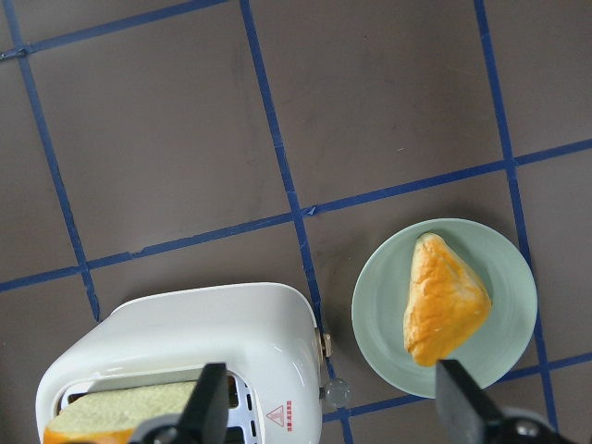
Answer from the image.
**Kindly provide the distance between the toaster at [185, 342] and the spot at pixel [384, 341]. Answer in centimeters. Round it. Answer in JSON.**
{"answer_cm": 23}

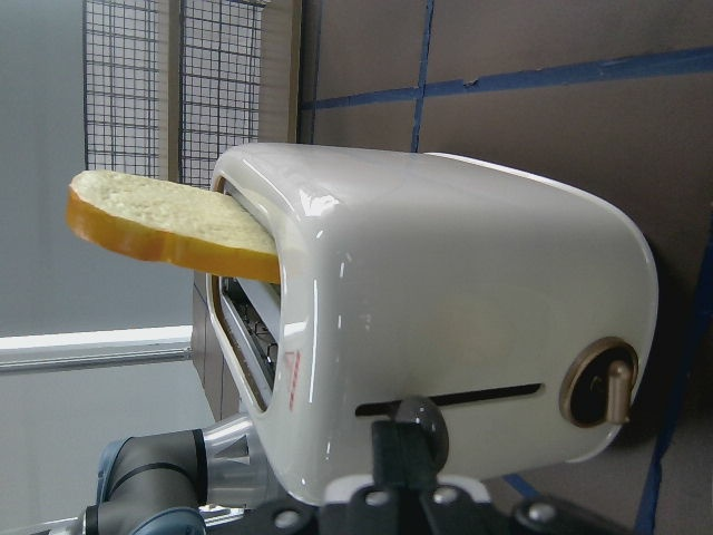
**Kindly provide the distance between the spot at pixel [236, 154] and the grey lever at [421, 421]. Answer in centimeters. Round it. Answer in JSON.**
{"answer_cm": 18}

